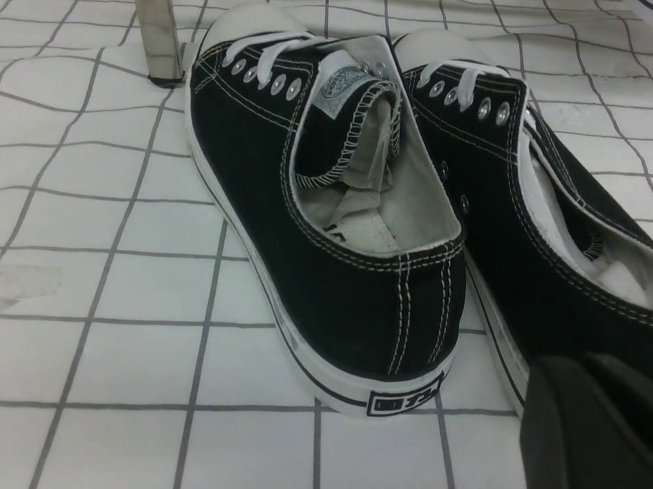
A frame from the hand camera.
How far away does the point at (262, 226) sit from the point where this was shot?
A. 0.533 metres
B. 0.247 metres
B
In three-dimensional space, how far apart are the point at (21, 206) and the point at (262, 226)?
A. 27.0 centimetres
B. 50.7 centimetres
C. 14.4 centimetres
C
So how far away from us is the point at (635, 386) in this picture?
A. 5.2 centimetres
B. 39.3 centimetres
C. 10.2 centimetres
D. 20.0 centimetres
C
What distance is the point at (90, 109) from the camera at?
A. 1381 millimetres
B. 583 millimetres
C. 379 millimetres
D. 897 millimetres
C
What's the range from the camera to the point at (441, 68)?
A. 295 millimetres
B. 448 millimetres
A
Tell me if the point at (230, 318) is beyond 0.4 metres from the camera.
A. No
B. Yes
A
